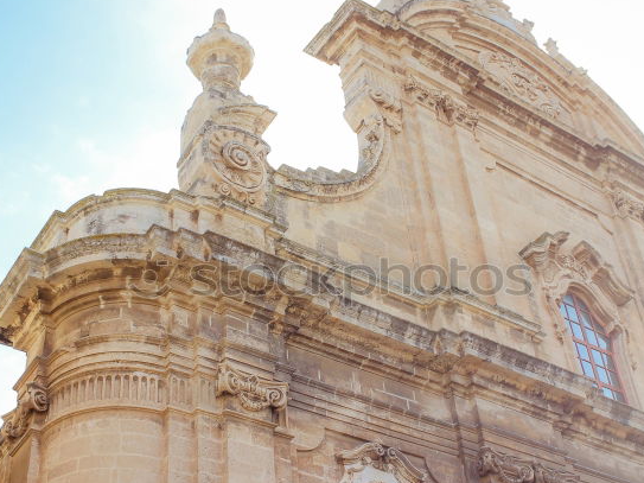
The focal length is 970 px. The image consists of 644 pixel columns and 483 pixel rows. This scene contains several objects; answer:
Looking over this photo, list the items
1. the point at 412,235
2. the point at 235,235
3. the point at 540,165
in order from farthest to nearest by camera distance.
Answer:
the point at 540,165 → the point at 412,235 → the point at 235,235

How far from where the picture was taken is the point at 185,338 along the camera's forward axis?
10.6m

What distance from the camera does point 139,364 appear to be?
33.7 feet

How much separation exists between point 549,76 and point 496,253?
719 cm

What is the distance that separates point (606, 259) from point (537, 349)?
472 cm

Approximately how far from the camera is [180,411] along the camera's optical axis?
33.0 feet

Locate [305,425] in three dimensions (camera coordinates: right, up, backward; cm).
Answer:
(-19, -211, -1103)

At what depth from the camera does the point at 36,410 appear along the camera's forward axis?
33.7 ft

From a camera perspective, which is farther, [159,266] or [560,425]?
[560,425]

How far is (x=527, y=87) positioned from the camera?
20.5 metres

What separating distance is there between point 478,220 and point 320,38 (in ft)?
14.6

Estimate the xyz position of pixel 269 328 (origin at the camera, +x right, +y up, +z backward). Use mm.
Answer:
(-608, -1010, -11247)

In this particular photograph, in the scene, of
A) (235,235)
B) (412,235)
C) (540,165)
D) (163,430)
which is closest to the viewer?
(163,430)

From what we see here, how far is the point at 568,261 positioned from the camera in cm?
1674

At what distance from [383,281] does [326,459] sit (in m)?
3.10

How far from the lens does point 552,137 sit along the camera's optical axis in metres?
19.3

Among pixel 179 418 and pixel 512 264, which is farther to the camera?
pixel 512 264

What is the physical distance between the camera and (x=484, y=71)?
725 inches

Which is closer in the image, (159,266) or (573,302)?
(159,266)

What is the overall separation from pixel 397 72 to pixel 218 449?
9078mm

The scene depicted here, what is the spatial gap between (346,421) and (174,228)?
3.07 meters

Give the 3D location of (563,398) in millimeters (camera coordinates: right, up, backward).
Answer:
(3391, -2193, -13443)

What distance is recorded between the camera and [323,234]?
531 inches
